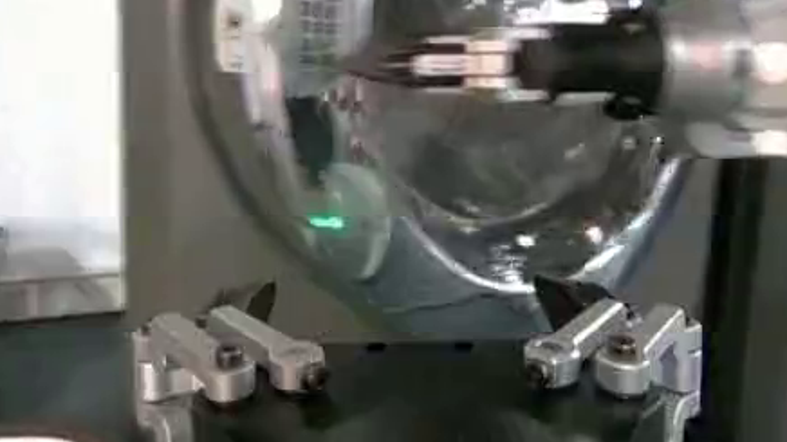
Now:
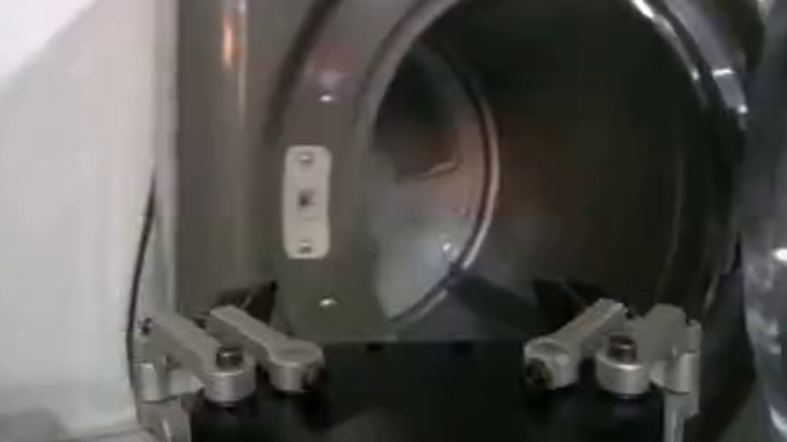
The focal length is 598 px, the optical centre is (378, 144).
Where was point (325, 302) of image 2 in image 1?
[256, 113]
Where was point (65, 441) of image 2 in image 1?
[81, 275]
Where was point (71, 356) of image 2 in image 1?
[81, 203]
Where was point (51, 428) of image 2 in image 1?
[67, 264]
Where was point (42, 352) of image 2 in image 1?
[56, 198]
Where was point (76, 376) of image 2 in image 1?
[87, 220]
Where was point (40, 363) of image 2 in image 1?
[55, 207]
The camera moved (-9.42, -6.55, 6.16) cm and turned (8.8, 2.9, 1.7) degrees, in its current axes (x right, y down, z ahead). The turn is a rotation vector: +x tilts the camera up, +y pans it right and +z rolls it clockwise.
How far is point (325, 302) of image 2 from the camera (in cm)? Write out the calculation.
Match in image 1: (256, 113)
Lens distortion: small
Corrected for the turn = (256, 113) rotated by (-8.8, -2.9, -1.7) degrees = (224, 209)
Shift in x = 224 − 325 = -101 px
Pixels from centre = 224 − 378 = -154 px
Depth = (focal length × move right − pixels from centre × move ahead) ÷ shift = (598 × (-9.42) − (-154) × 6.16) ÷ (-101) = (-5633.16 − (-948.64)) ÷ (-101) = -4684.52 ÷ (-101) = 46.4 cm
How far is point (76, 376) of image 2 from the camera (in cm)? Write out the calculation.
Match in image 1: (87, 220)
Lens distortion: small
Corrected for the turn = (87, 220) rotated by (-8.8, -2.9, -1.7) degrees = (42, 329)
Shift in y = 329 − 376 = -47 px
Pixels from centre = 329 − 144 = 185 px
Depth = (focal length × move down − pixels from centre × move ahead) ÷ shift = (598 × (-6.55) − 185 × 6.16) ÷ (-47) = (-3916.9 − 1139.6) ÷ (-47) = -5056.5 ÷ (-47) = 107.6 cm
